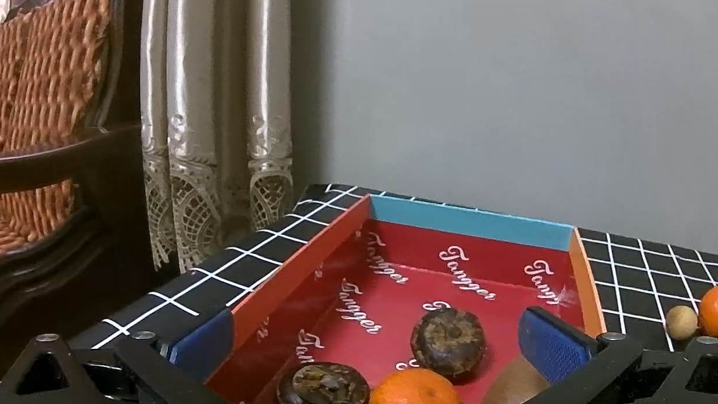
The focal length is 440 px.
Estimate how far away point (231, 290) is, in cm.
30.3
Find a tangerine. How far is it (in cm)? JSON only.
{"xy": [415, 397], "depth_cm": 16.2}
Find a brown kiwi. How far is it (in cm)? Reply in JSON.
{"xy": [518, 381], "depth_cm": 16.8}
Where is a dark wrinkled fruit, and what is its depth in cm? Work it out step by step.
Location: (447, 342)
Edges: (414, 326), (483, 355)
Span in pixels = sqrt((483 - 414)^2 + (355 - 326)^2) = 75 px
True span: about 4.1 cm
Distance = focal length * true span / span in pixels = 440 * 4.1 / 75 = 24.1 cm
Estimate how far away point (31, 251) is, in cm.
49.0
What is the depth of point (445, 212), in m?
0.33
